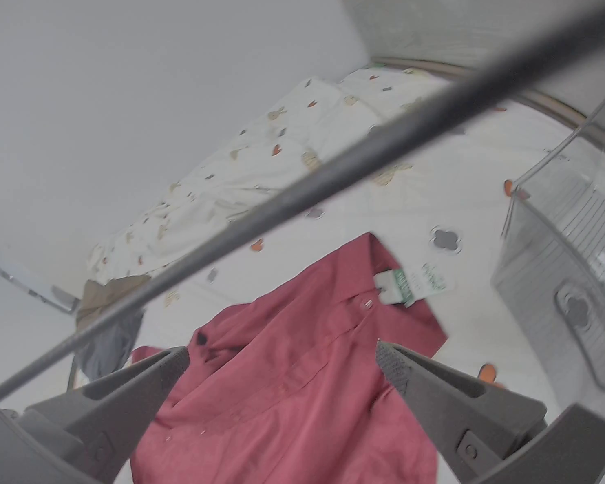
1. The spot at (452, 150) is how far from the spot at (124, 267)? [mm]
around 1248 mm
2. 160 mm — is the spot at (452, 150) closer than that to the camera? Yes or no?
no
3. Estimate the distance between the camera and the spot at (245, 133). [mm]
around 770 mm
